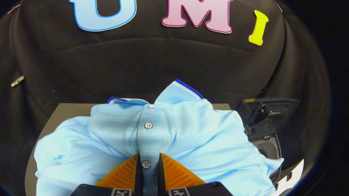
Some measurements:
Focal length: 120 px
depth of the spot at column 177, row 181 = 3 inches
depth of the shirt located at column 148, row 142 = 6 inches
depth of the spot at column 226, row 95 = 33 inches
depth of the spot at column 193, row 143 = 6 inches
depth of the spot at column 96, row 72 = 22 inches
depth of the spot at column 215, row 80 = 29 inches
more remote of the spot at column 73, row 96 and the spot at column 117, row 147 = The spot at column 73, row 96
